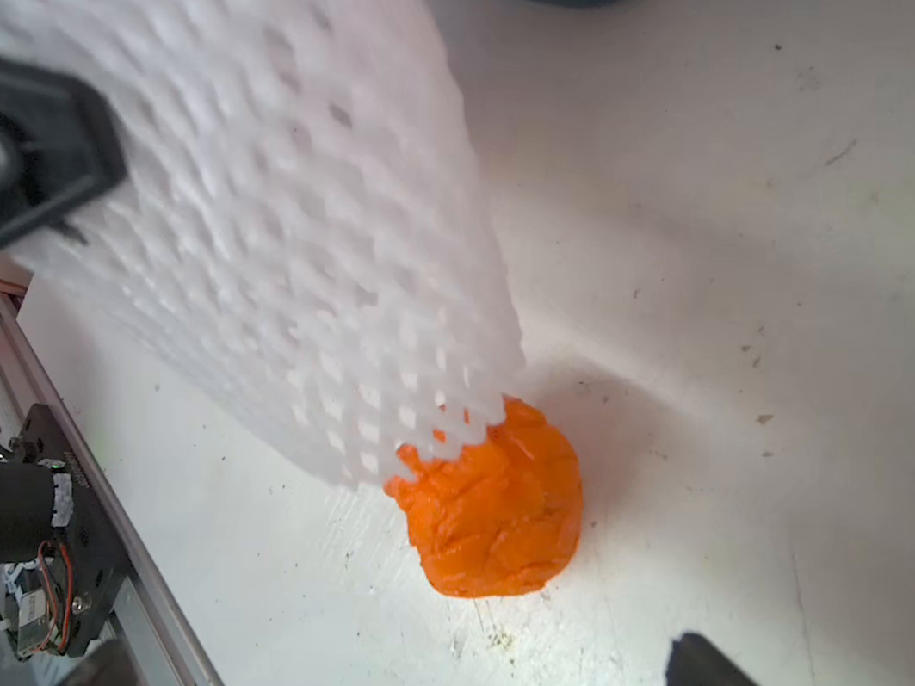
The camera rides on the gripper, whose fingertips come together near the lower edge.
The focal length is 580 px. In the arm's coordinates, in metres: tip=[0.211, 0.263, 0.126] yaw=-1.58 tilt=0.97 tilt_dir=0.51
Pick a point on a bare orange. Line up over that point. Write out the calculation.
Bare orange: at (489, 512)
Spot straight below the gripper: (623, 616)
Error right in the image ≈ -0.015 m
Error up in the image ≈ 0.027 m
Image right, in the arm's axes = (cos(yaw), sin(yaw)) = (cos(-1.58), sin(-1.58)) = (-0.009, -1.000)
Image up, in the arm's axes = (-sin(yaw), cos(yaw)) = (1.000, -0.009)
Move = error right × image right + error up × image up = -0.015 × (-0.009, -1.000) + 0.027 × (1.000, -0.009) = (0.027, 0.015) m
New position = tip + move = (0.211, 0.263) + (0.027, 0.015) = (0.238, 0.278) m
Distance to move = √(0.027² + 0.015²) = 0.031 m
Lined up already (within 0.02 m)? 0.031 ≥ 0.02, so no
